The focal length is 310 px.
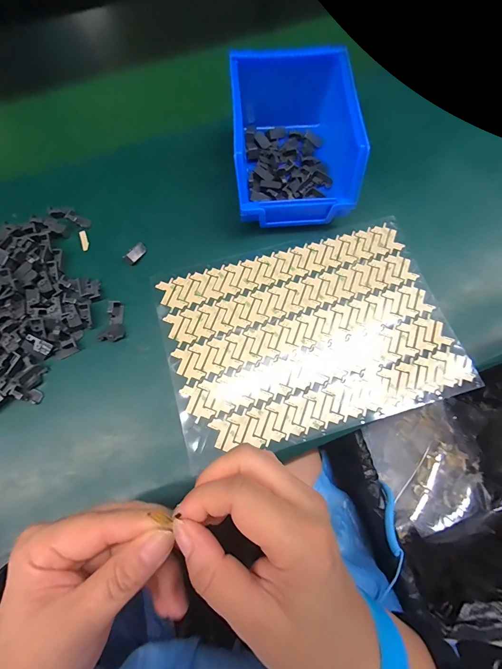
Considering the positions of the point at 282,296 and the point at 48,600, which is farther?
the point at 282,296

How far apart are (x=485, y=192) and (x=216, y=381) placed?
0.488m

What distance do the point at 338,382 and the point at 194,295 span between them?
6.02 inches

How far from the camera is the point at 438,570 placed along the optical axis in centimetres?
43.6

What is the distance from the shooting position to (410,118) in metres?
0.459

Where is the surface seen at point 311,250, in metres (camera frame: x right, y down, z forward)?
(0.059, -0.082, 0.302)

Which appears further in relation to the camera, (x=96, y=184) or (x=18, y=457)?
(x=96, y=184)

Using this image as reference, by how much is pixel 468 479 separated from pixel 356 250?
1.825ft

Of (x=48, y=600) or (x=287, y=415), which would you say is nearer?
(x=48, y=600)

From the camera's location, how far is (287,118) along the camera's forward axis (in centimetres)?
32.9

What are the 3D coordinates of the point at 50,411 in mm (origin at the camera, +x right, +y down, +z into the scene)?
(-171, 66, 263)

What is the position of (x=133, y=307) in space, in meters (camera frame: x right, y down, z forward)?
(-0.111, -0.026, 0.291)

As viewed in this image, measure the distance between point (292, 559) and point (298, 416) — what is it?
13.6 cm

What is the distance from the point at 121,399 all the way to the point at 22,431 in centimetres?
8.2

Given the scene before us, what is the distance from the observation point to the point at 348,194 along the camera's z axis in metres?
0.270

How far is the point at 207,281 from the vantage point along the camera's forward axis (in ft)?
0.967

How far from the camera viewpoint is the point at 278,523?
0.435 ft

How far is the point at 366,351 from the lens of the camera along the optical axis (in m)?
0.273

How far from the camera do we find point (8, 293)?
0.273m

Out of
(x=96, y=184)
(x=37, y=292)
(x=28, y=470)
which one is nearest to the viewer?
(x=28, y=470)

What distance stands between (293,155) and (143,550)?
13.84 inches

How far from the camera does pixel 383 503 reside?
0.369 metres

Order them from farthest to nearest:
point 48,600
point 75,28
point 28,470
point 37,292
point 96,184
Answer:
point 75,28, point 96,184, point 37,292, point 28,470, point 48,600
